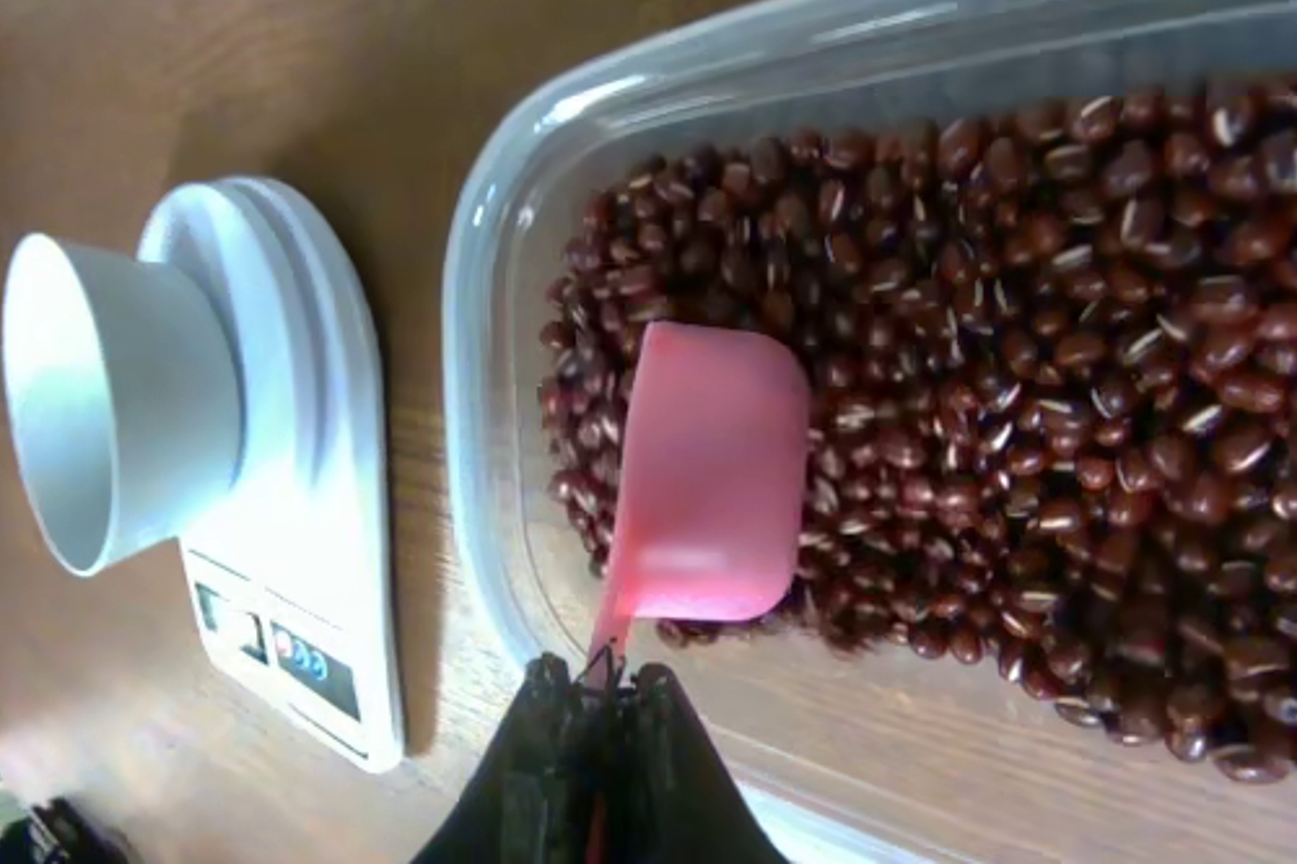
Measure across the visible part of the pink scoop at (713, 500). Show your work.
True span ~ 2.7 cm
Edges: (621, 486), (800, 514)
Span in the image = sqrt((800 - 621)**2 + (514 - 486)**2) = 181 px
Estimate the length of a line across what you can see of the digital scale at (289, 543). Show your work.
True span ~ 22.4 cm
Edges: (239, 177), (322, 739)
Span in the image = sqrt((322 - 239)**2 + (739 - 177)**2) = 568 px
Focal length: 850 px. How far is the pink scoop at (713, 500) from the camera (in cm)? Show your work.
Distance from the camera = focal length * true span / span in the image = 850 * 2.7 / 181 = 12.7 cm
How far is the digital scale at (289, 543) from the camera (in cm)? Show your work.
Distance from the camera = focal length * true span / span in the image = 850 * 22.4 / 568 = 33.5 cm
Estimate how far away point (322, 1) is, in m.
0.313
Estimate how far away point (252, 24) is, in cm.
35.0
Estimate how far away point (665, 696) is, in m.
0.080
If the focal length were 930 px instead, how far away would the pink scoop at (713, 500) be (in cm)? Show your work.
Distance from the camera = focal length * true span / span in the image = 930 * 2.7 / 181 = 13.9 cm
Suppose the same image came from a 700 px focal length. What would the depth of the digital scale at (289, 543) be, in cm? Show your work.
Distance from the camera = focal length * true span / span in the image = 700 * 22.4 / 568 = 27.6 cm
